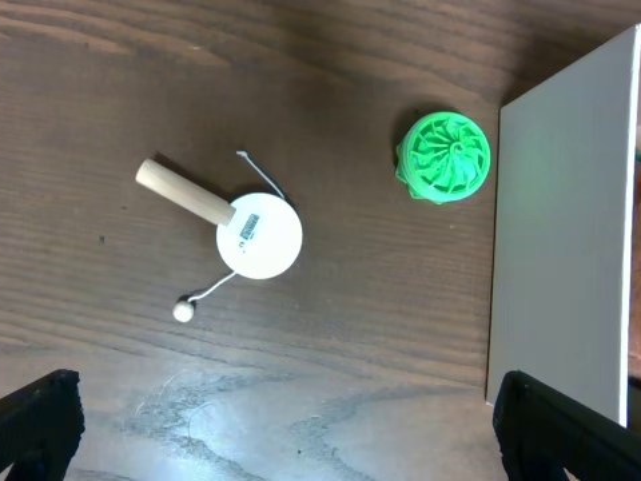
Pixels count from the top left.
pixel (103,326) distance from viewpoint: 9.7 in
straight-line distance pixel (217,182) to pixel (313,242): 2.7 in
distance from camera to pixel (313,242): 10.5 in
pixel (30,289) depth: 9.5 in
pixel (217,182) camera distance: 10.2 in
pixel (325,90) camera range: 10.7 in
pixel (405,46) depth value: 11.1 in
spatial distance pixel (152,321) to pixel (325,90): 6.9 in
